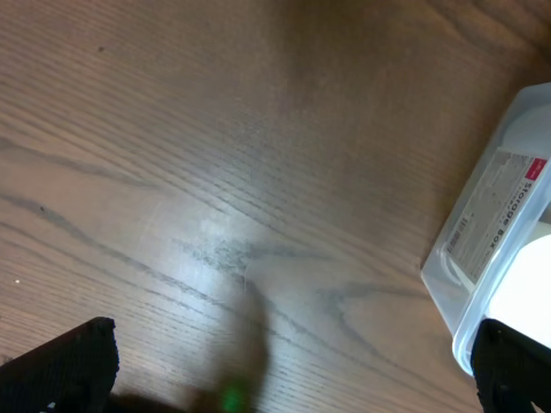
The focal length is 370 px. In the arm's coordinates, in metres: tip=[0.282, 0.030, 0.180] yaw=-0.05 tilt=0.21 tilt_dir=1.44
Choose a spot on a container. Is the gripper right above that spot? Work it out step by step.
Container: at (495, 218)
Where the gripper would land: (284, 188)
Gap right in the picture: about 0.121 m
Gap up in the picture: about -0.001 m
Picture right, in the arm's axes = (cos(yaw), sin(yaw)) = (cos(-0.05), sin(-0.05)) = (0.999, -0.050)
Picture up, in the arm's axes = (-sin(yaw), cos(yaw)) = (0.050, 0.999)
Move = gap right * picture right + gap up * picture up = 0.121 * (0.999, -0.050) + (-0.001) * (0.050, 0.999) = (0.121, -0.007) m
New position = tip + move = (0.282, 0.030) + (0.121, -0.007) = (0.403, 0.023) m
Length of the move = sqrt(0.121^2 + (-0.007)^2) = 0.121 m
Lined up (within 0.02 m)? 0.121 >= 0.02, so no
